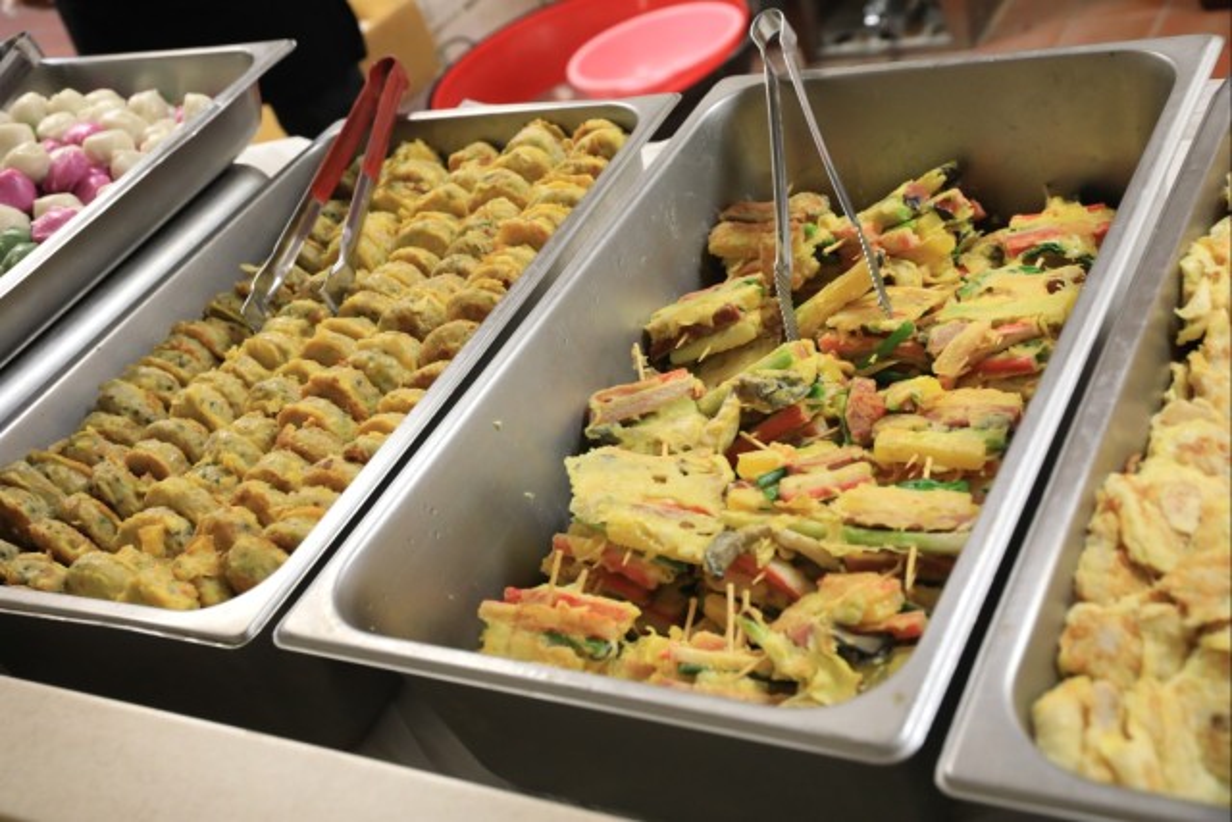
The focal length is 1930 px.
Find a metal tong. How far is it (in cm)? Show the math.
Location: (780, 162)
Edge pixels: (769, 12), (795, 335)
Size in pixels = sqrt((795 - 769)^2 + (335 - 12)^2) = 324 px
Actual size ≈ 17.5 cm
Depth = focal length * actual size / size in pixels = 1930 * 17.5 / 324 = 104.2 cm
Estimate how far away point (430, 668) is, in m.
0.866
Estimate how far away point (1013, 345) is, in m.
0.991
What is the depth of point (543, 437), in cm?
106.3
